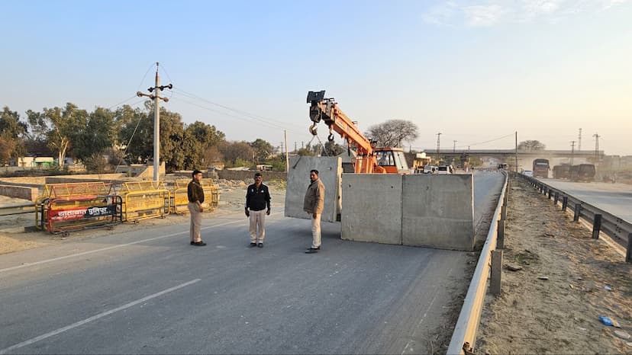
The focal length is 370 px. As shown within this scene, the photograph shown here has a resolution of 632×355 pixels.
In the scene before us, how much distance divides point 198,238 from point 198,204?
0.84 meters

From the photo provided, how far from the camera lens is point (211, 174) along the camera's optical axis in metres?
38.4

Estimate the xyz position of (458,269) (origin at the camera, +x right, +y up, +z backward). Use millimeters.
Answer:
(2661, -1719, -6898)

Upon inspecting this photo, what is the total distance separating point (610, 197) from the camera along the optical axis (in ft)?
93.4

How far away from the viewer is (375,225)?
9398 millimetres

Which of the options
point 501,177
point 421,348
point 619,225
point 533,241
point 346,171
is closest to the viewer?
point 421,348

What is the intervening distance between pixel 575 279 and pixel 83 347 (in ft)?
24.5

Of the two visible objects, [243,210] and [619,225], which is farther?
[243,210]

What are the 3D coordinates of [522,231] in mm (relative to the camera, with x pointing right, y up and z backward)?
(6385, -1688, -11414)

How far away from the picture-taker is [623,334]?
436cm

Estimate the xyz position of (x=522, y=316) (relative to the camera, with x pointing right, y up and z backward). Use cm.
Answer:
(267, -180, -478)

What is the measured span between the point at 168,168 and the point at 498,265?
44.6 meters

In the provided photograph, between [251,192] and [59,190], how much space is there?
6.43m

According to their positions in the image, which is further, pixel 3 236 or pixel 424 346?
pixel 3 236

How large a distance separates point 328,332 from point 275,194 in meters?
20.6

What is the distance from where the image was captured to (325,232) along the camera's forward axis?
10.8 metres

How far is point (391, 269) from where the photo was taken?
693 cm

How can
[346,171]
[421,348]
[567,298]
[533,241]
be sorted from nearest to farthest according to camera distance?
1. [421,348]
2. [567,298]
3. [533,241]
4. [346,171]

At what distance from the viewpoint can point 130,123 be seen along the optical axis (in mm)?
50344

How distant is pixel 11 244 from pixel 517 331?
1041cm

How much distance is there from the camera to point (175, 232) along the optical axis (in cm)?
1059

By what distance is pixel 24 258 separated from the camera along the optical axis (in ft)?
24.8

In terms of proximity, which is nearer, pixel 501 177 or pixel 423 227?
pixel 423 227
